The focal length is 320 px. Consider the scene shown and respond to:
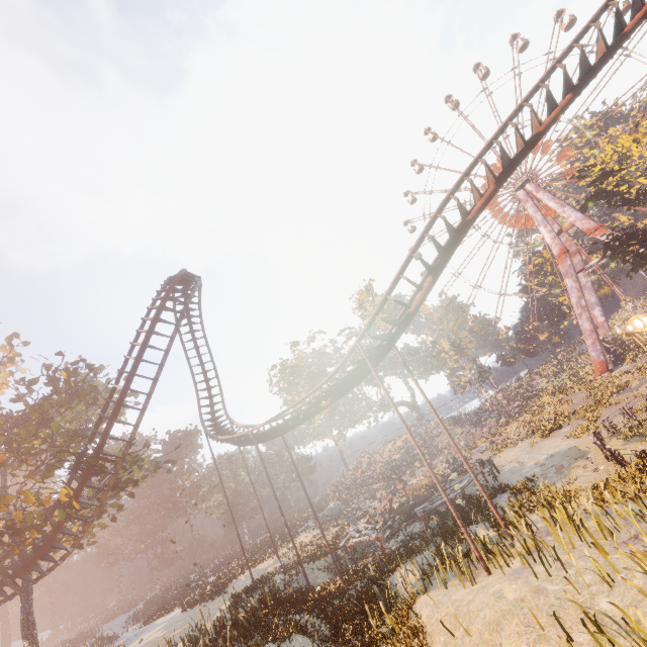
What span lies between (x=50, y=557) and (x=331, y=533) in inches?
892

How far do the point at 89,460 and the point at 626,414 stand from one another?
3032 cm

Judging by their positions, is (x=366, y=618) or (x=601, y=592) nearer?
(x=601, y=592)

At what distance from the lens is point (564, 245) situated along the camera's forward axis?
43719 mm

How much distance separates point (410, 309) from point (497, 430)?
35.6m

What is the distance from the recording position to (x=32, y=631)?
669 inches

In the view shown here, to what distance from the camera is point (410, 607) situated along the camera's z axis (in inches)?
451

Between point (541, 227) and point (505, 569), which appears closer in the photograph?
point (505, 569)

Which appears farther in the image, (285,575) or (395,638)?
(285,575)

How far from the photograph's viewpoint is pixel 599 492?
42.8ft

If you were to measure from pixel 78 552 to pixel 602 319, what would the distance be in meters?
106

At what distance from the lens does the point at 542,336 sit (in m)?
49.8

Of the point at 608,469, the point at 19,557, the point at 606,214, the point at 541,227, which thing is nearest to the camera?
the point at 608,469

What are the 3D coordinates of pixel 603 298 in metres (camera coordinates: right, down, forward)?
(47.58, -4.22, 55.06)

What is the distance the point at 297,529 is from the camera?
1547 inches

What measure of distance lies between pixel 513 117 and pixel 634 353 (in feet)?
132

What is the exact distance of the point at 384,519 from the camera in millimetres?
22844

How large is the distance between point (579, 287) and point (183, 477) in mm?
84356

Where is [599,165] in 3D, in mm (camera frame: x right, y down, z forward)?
(25480, -14580, 29812)

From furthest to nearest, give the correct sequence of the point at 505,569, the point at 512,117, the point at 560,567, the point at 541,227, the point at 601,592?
the point at 541,227 → the point at 512,117 → the point at 505,569 → the point at 560,567 → the point at 601,592

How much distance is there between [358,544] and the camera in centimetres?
2358

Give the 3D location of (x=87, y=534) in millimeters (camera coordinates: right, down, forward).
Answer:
(-17068, 15240, 23391)

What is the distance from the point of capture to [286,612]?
1461 cm
